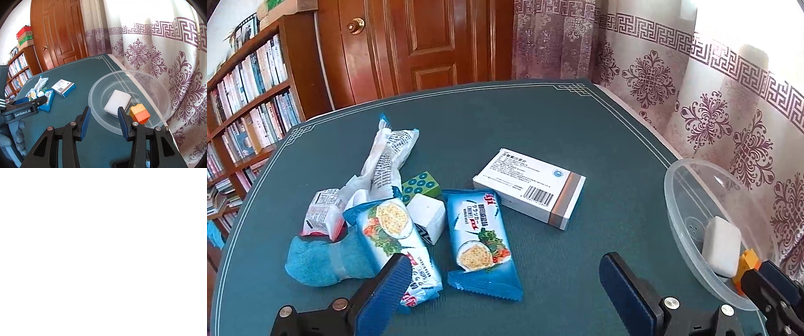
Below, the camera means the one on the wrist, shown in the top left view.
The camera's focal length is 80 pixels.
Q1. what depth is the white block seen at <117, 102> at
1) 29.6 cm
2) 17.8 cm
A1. 2

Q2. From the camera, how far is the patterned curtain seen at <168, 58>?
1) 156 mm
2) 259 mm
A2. 1

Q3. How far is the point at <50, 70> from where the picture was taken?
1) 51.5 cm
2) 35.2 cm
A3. 1

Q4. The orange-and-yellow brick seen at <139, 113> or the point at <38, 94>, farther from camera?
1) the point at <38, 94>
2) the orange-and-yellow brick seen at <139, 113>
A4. 1

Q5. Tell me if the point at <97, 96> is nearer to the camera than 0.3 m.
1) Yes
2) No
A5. 1

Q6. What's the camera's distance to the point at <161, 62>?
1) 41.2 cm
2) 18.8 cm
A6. 2

